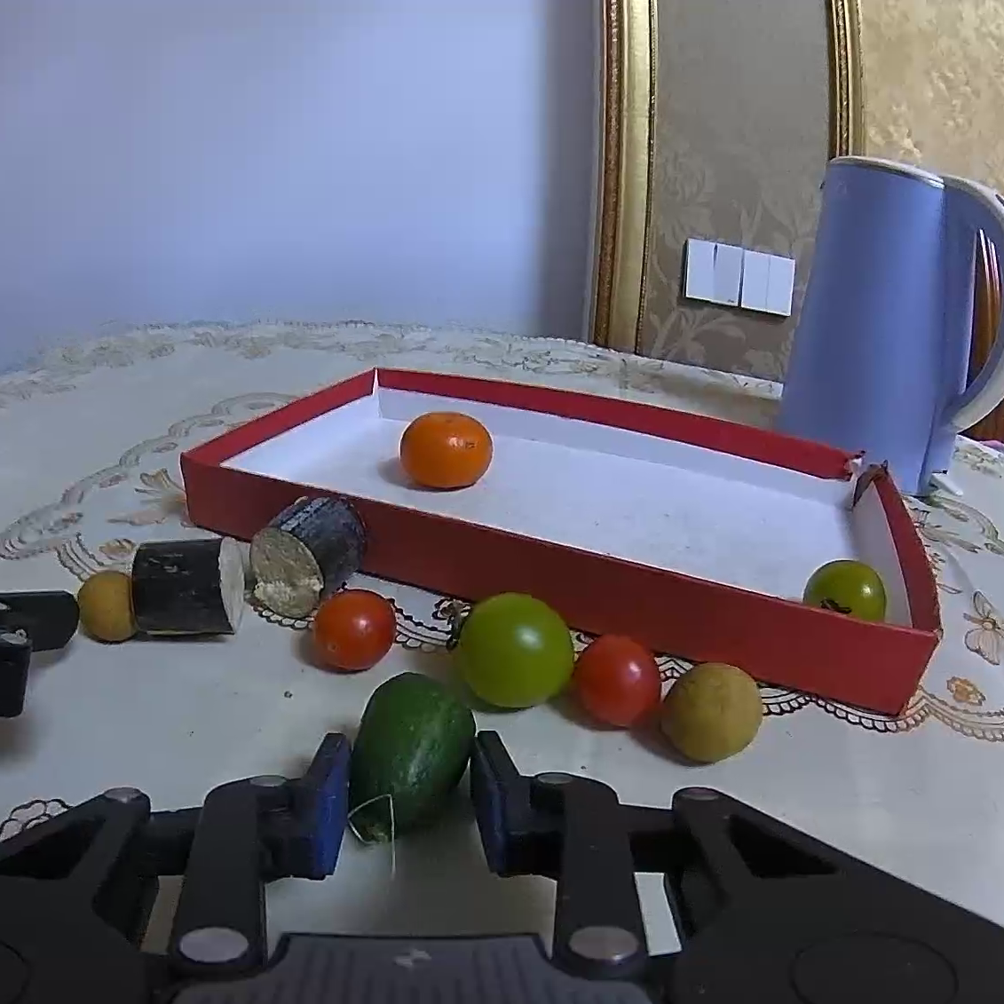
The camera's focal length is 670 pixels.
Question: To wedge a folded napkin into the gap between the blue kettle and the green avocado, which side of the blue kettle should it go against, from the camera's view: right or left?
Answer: left

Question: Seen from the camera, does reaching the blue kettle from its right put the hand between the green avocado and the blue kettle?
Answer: no

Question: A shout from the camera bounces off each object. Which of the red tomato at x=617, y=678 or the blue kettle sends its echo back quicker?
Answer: the red tomato

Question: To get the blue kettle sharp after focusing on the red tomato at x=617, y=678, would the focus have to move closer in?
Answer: no

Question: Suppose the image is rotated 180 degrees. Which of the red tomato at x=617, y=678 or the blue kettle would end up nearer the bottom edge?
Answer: the blue kettle

